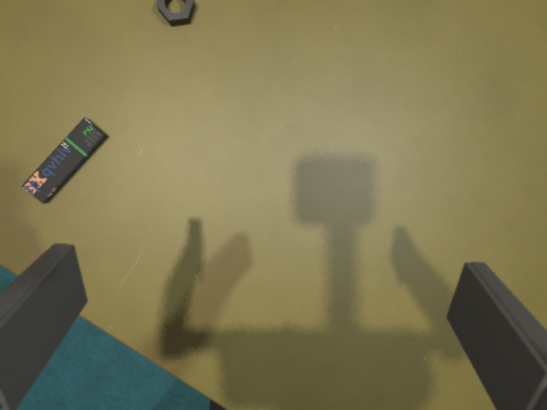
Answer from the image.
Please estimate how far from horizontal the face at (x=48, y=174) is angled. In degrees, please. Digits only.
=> 0
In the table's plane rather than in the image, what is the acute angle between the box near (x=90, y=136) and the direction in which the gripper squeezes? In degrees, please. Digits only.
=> 50
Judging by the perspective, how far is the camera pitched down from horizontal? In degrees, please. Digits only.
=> 82
